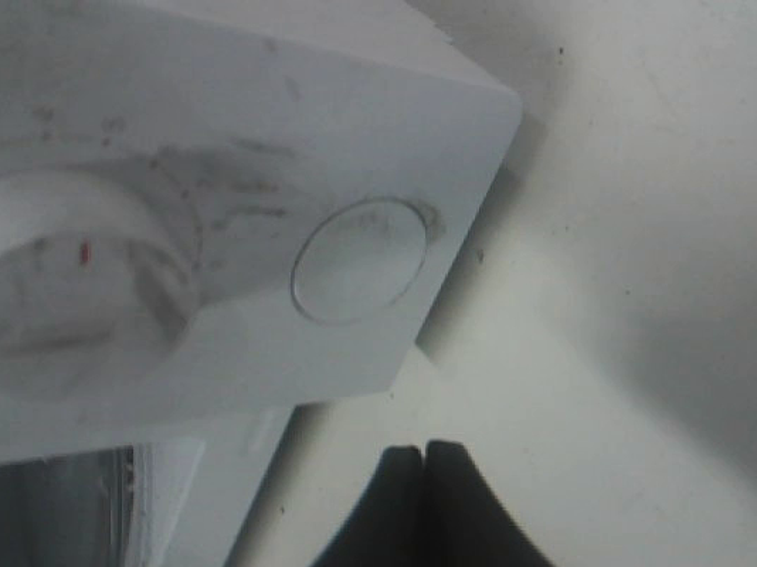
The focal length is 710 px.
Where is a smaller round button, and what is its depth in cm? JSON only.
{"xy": [359, 258], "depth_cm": 15.8}
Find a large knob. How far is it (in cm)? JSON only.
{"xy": [50, 298], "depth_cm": 10.5}
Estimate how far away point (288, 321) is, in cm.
15.8
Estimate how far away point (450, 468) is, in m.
0.105
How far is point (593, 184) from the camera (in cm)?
16.7
